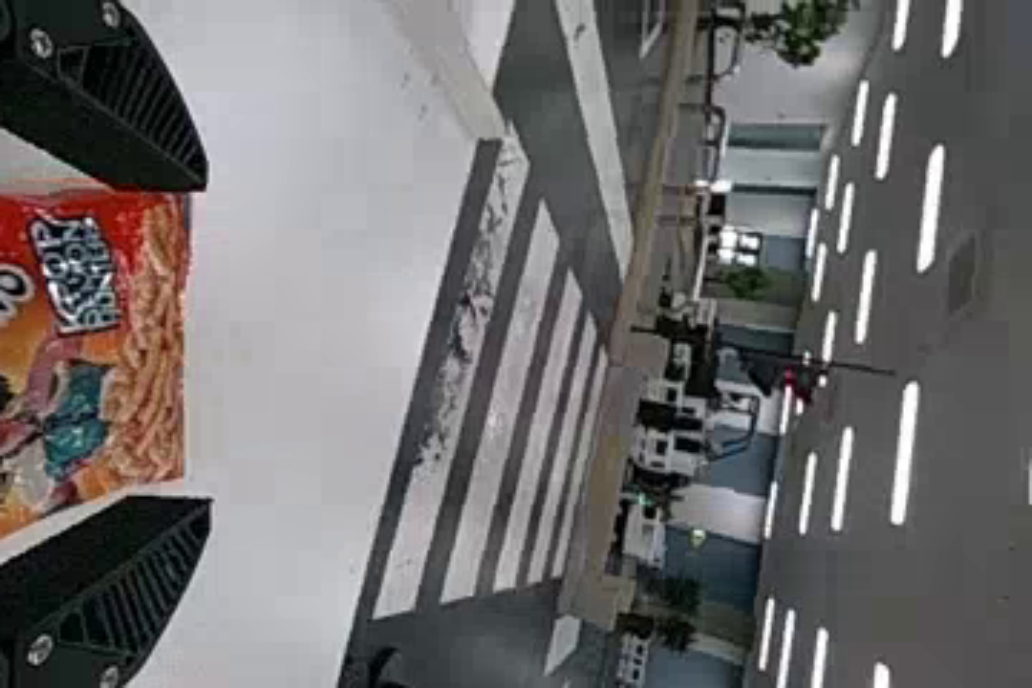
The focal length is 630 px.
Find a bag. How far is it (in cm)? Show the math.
Pixel: (61, 345)
Endpoints: (48, 515), (51, 191)
Size in the image = √((51 − 48)² + (515 − 191)²) = 324 px
Real size ≈ 14.6 cm
Distance from the camera = focal length × real size ÷ size in the image = 630 × 14.6 ÷ 324 = 28.4 cm
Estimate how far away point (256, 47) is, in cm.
41.2
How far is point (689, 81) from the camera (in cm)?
811.6
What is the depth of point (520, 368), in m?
3.658
